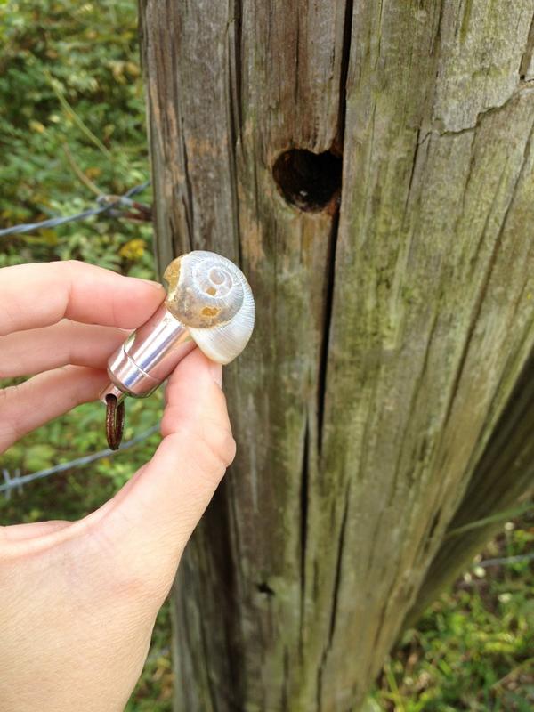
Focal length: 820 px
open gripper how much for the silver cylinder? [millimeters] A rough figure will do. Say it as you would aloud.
Fifteen millimetres

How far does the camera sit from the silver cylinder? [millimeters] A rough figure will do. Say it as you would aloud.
Two hundred thirty-one millimetres

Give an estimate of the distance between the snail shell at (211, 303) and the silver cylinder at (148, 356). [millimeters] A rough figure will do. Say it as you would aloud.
Twenty-six millimetres

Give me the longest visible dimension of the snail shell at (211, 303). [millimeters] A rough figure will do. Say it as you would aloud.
Thirty-one millimetres

